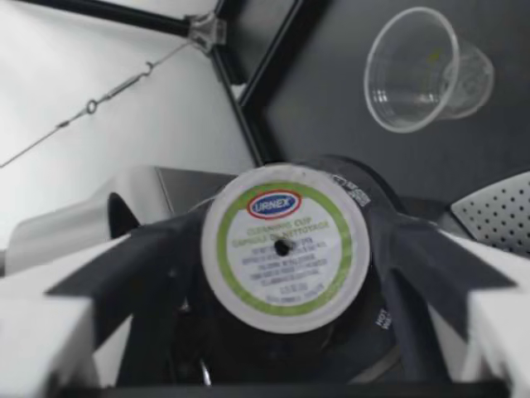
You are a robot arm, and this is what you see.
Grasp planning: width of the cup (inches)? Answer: 3.6 in
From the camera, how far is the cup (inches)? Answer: 18.1 in
